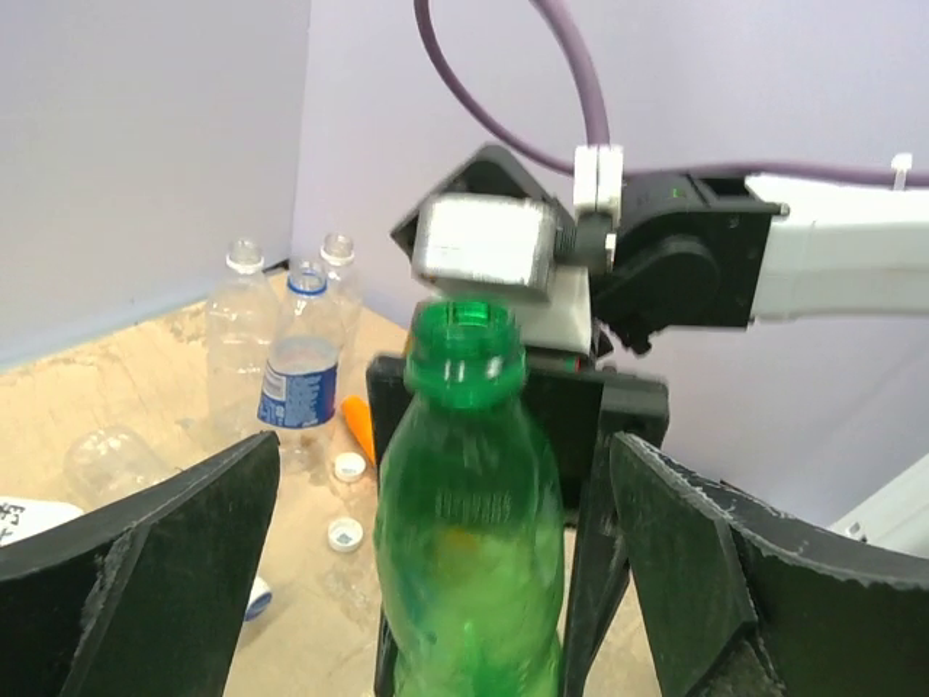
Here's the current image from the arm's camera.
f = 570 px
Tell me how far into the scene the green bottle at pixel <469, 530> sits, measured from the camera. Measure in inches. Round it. 6 inches
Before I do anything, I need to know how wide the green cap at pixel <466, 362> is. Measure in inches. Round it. 1 inch
